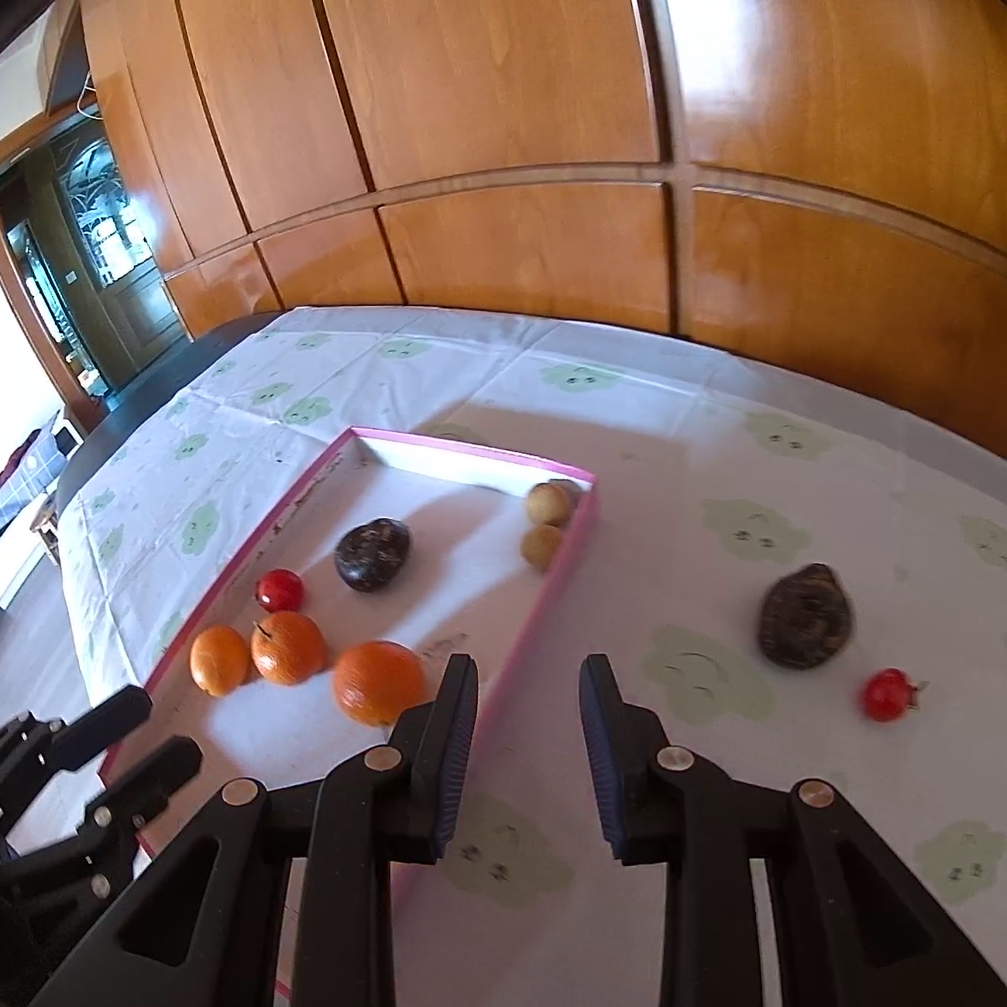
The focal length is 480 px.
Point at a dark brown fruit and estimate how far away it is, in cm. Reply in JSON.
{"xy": [373, 555], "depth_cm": 24.0}
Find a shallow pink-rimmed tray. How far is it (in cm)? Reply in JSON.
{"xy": [560, 578], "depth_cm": 23.1}
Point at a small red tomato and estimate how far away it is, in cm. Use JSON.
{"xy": [885, 693], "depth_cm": 16.3}
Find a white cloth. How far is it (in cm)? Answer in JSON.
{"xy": [885, 481], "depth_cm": 25.5}
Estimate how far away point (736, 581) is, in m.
0.23
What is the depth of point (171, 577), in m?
0.30
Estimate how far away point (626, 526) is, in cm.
26.7
